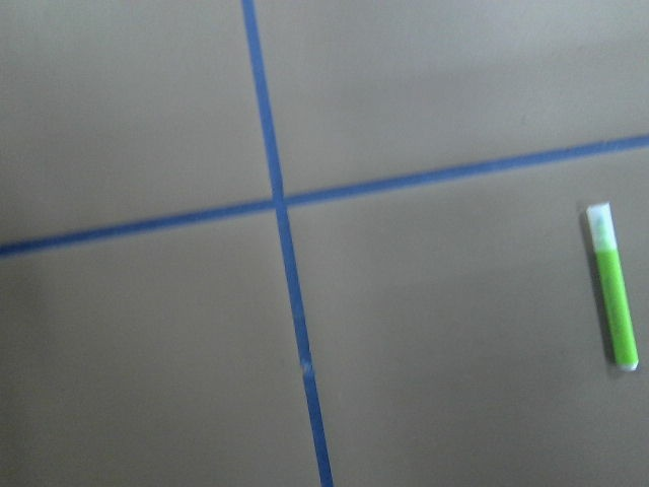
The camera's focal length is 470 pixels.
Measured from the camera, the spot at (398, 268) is 38cm away.
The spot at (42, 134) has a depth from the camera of 38cm.
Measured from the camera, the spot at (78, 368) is 38cm away.
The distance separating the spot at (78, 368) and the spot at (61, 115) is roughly 21cm.
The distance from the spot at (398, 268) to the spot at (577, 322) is 15cm.
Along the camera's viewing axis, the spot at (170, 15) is 38cm out.
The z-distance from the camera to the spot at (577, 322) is 38cm.
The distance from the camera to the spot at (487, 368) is 38cm.
